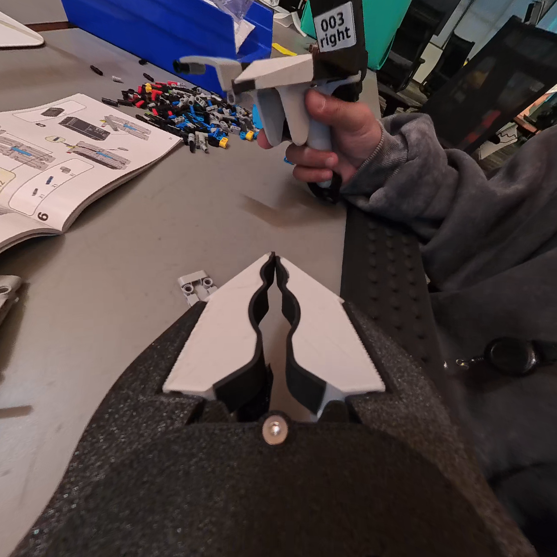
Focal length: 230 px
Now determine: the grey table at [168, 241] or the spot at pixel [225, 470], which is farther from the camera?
grey table at [168, 241]

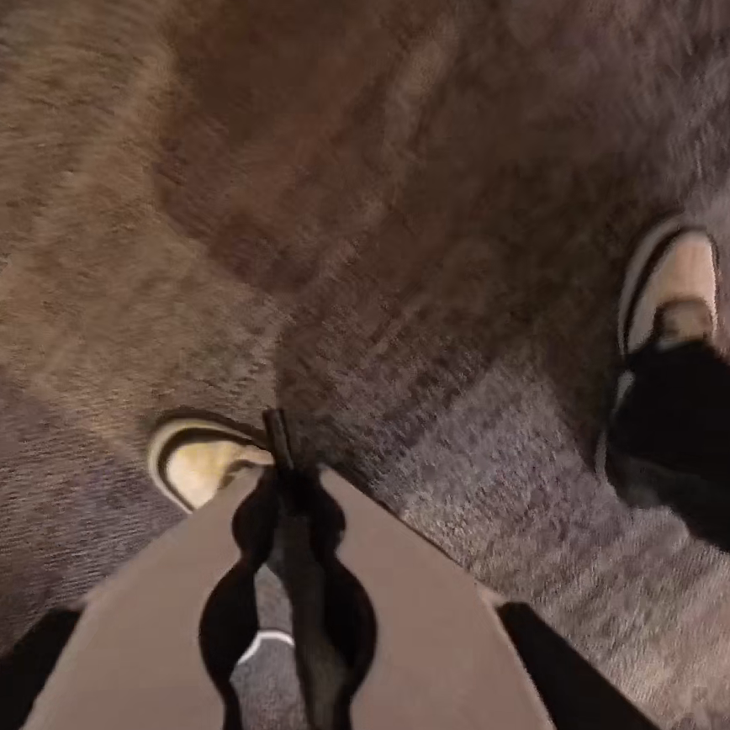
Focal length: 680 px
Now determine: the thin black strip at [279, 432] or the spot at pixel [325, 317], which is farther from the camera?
spot at pixel [325, 317]

